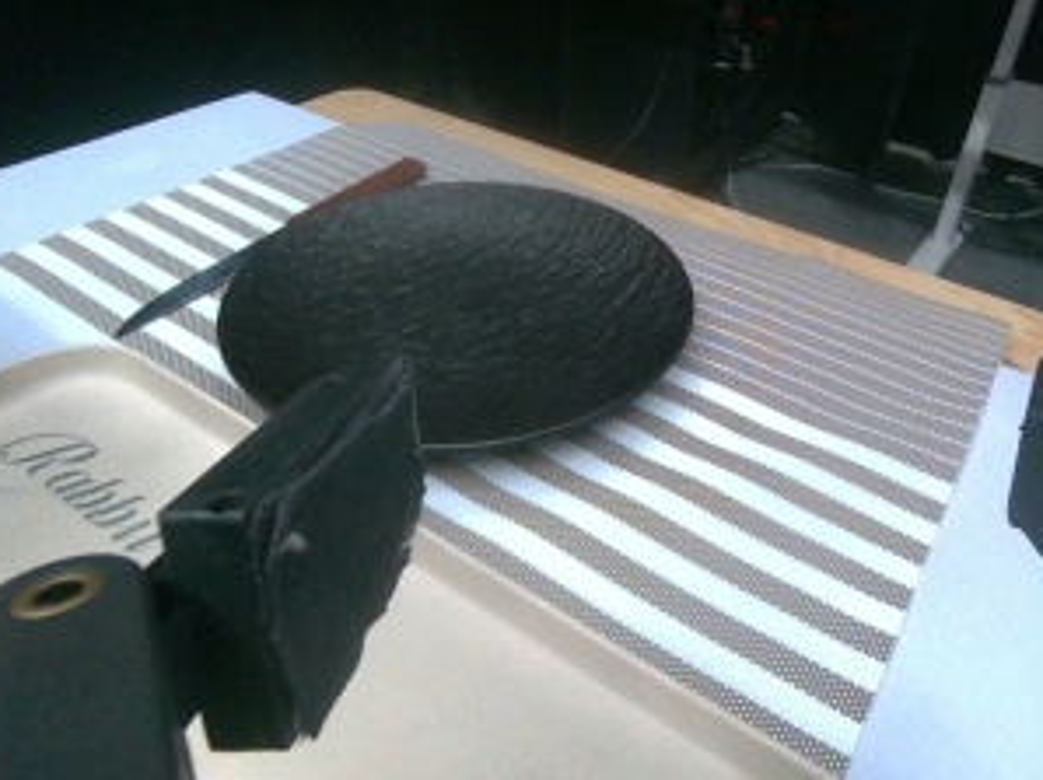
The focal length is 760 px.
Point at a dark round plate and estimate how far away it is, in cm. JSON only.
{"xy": [495, 281], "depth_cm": 38.0}
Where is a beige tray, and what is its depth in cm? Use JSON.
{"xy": [495, 694], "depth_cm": 22.3}
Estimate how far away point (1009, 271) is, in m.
1.686
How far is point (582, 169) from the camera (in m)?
0.550
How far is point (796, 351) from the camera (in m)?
0.366
